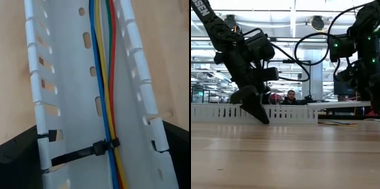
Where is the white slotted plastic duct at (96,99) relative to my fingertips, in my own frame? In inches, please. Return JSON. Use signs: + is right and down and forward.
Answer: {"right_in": -0.3, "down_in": -0.5, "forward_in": 0.5}
